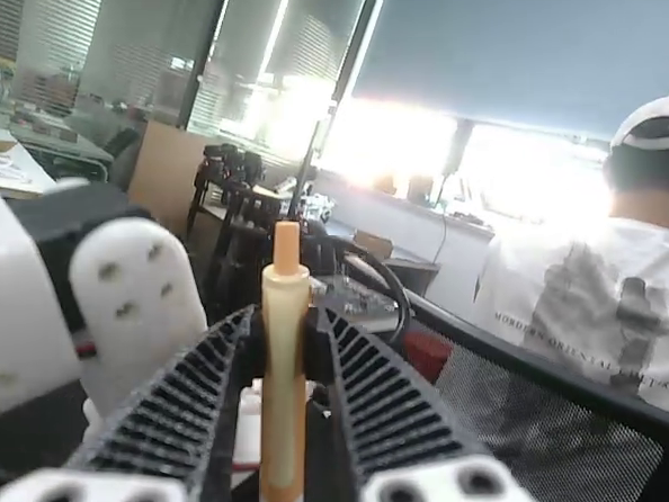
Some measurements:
true distance the spot at [169, 151] to the spot at [457, 274] (feet) ... 5
depth reading for the spot at [457, 274] (feet) ... 8
the spot at [440, 160] camera range (feet) ... 8
viewer distance to the spot at [275, 28] (feet) ... 10
direct distance the spot at [381, 15]–the spot at [275, 28] (feet) ... 2
depth at the spot at [425, 30] (feet) ... 9
camera depth of the spot at [439, 253] (feet) ... 8
